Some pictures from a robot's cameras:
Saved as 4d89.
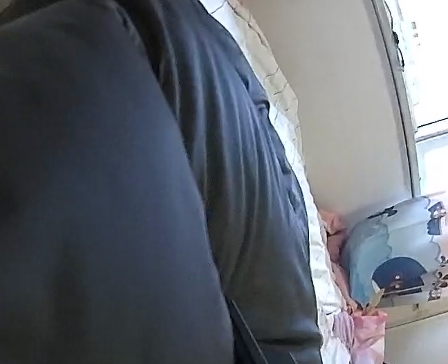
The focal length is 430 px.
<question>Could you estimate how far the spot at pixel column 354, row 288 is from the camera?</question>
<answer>The depth of the spot at pixel column 354, row 288 is 4.4 ft.</answer>
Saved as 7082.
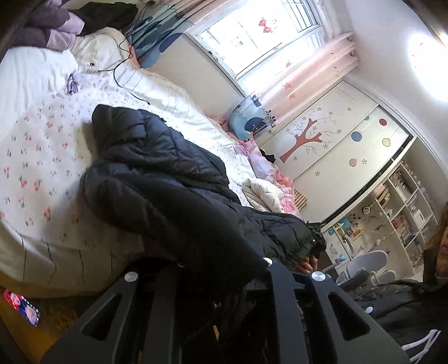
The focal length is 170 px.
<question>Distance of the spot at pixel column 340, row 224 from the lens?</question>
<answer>The estimated depth of the spot at pixel column 340, row 224 from the camera is 4.8 ft.</answer>
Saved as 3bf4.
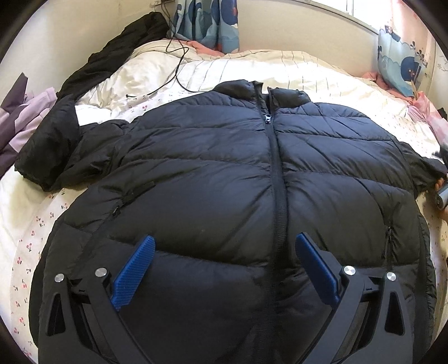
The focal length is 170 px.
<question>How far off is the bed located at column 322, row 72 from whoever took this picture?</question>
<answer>The bed located at column 322, row 72 sits 1.5 ft from the camera.</answer>
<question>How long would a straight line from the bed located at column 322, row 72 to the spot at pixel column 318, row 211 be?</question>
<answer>Measured point to point, the bed located at column 322, row 72 and the spot at pixel column 318, row 211 are 2.0 ft apart.</answer>
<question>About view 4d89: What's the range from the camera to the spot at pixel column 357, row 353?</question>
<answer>In camera coordinates, the spot at pixel column 357, row 353 has a depth of 3.7 ft.</answer>
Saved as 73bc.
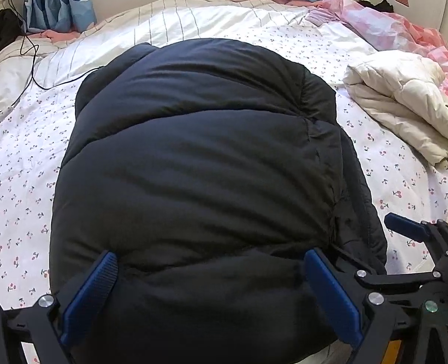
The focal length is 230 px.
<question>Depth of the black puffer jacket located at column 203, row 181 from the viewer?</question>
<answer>The distance from the camera to the black puffer jacket located at column 203, row 181 comes out to 0.4 ft.</answer>
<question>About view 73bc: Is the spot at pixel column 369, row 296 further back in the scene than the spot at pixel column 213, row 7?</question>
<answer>nope</answer>
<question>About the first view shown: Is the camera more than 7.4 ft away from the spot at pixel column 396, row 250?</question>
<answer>nope</answer>
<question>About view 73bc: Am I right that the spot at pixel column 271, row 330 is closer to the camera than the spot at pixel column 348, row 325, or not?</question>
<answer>nope</answer>
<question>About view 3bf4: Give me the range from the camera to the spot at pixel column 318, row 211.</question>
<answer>The spot at pixel column 318, row 211 sits 0.4 ft from the camera.</answer>
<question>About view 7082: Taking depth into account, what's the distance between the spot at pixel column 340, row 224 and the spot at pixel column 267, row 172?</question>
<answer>In the real scene, the spot at pixel column 340, row 224 and the spot at pixel column 267, row 172 are separated by 3.4 ft, point to point.</answer>
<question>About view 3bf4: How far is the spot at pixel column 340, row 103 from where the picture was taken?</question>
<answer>The distance between the lens and the spot at pixel column 340, row 103 is 1.4 ft.</answer>
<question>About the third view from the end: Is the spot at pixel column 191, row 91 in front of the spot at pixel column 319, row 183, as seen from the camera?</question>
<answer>yep</answer>
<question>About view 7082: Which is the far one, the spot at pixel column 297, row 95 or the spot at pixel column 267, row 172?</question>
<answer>Depth comparison of the spot at pixel column 297, row 95 and the spot at pixel column 267, row 172: the farther is the spot at pixel column 297, row 95.</answer>
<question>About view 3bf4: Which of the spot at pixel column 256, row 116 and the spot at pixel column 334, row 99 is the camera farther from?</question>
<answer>Out of the spot at pixel column 256, row 116 and the spot at pixel column 334, row 99, the one further from the camera is the spot at pixel column 334, row 99.</answer>
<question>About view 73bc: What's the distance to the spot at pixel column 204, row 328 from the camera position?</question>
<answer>From the lens, the spot at pixel column 204, row 328 is about 0.3 ft away.</answer>
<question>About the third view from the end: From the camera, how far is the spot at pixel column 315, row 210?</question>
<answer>The distance between the lens and the spot at pixel column 315, row 210 is 5.2 ft.</answer>
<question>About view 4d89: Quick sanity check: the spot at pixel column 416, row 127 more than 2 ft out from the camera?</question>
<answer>yep</answer>
